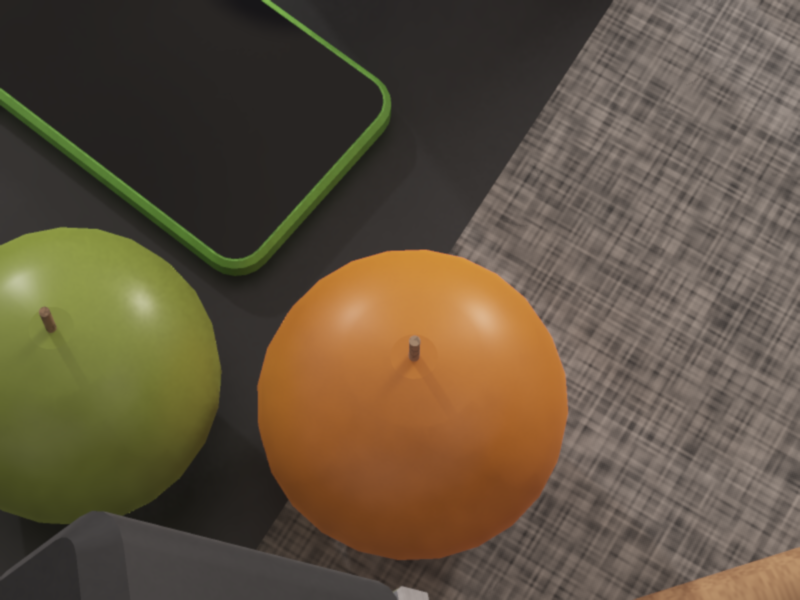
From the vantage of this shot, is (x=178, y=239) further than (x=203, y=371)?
Yes

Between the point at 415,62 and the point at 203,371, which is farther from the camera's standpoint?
the point at 415,62

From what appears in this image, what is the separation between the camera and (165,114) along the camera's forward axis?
55.2 cm

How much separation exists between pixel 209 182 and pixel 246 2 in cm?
5.5

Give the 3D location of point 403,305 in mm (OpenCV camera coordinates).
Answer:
(1, 1, 468)

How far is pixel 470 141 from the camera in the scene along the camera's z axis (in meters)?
0.558

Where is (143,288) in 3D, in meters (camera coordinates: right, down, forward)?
(-0.060, -0.003, 0.478)

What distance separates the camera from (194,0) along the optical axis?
1.852 feet

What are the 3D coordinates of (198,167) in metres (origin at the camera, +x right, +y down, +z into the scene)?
(-0.054, -0.035, 0.546)

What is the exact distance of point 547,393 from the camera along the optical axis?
47.4cm

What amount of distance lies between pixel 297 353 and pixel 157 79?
118 millimetres

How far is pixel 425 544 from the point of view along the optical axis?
1.556ft

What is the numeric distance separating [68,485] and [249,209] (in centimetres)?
10.3

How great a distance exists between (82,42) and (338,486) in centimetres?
16.4

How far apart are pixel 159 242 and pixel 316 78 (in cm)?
6.2

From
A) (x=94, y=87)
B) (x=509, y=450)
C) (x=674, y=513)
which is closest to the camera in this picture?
(x=509, y=450)

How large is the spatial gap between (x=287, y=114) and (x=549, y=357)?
0.382 feet

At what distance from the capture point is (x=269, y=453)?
48.3 cm

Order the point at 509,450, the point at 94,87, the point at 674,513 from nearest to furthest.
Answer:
the point at 509,450 → the point at 674,513 → the point at 94,87

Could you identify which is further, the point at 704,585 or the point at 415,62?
the point at 415,62

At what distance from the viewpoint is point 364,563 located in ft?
1.689

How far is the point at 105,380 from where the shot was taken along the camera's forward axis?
1.528 feet

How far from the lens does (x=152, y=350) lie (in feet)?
1.547
